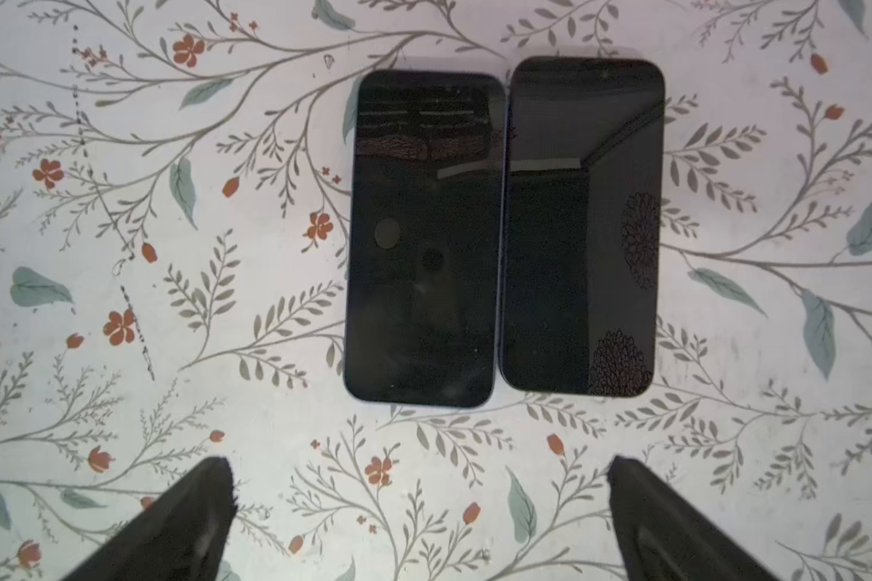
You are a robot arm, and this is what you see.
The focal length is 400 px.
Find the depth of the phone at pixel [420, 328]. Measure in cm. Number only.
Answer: 18.8
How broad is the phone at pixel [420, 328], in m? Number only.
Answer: 0.071
